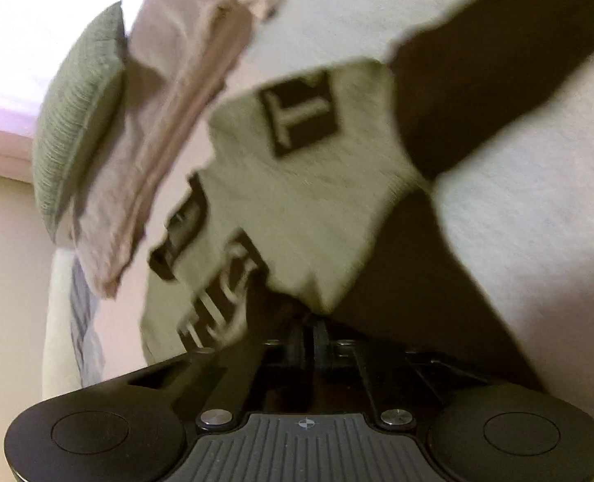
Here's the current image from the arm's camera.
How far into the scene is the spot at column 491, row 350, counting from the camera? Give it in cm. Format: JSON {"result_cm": 8.8}
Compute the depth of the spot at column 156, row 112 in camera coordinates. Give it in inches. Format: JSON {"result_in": 15.9}
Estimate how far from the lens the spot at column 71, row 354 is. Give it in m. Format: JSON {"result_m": 0.932}
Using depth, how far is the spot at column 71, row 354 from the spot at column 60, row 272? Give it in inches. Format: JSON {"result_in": 16.9}
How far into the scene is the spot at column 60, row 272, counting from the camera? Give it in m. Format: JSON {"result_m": 1.135}
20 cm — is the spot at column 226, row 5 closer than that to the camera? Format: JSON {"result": false}
